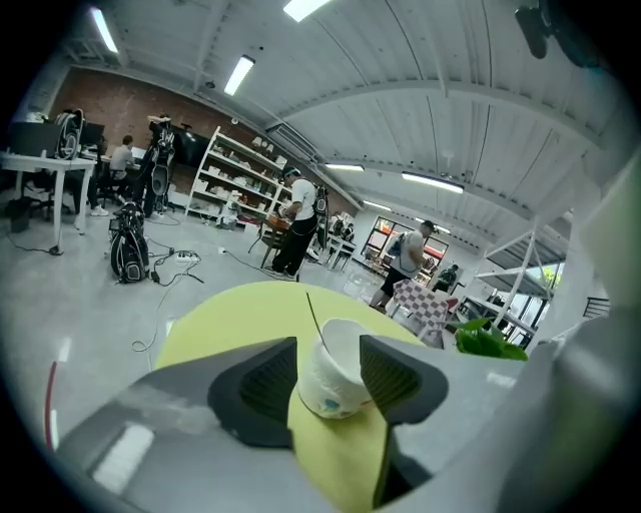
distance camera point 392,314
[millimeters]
2351 millimeters
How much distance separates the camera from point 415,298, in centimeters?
160 centimeters
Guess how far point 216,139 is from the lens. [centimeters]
238 centimeters
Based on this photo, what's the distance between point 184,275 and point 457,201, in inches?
189 inches
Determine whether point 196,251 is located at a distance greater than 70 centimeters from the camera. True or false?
true
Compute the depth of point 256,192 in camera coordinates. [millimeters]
3316 millimeters
